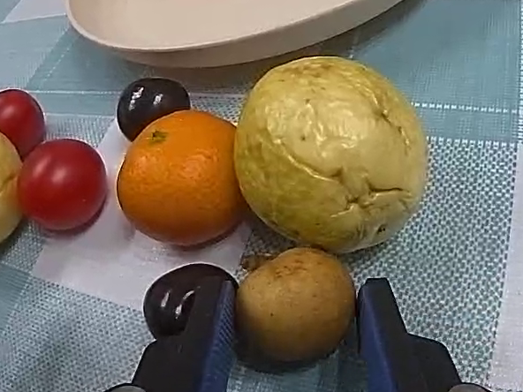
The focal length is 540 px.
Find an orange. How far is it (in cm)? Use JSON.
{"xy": [178, 177], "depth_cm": 15.0}
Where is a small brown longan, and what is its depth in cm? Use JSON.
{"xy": [295, 319], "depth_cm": 12.2}
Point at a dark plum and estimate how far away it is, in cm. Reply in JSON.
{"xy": [174, 296], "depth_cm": 13.5}
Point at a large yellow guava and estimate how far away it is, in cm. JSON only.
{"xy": [330, 154], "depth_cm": 12.4}
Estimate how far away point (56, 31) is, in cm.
28.7
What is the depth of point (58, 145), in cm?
17.8
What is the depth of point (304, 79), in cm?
13.4
